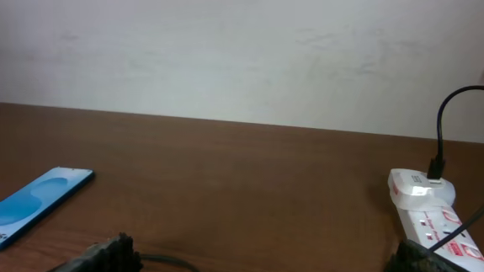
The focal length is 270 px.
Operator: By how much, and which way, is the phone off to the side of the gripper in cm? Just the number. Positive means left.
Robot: +31.5
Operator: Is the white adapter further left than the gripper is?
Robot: no
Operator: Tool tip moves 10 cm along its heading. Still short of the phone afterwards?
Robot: yes
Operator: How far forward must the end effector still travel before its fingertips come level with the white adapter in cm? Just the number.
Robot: 21.0
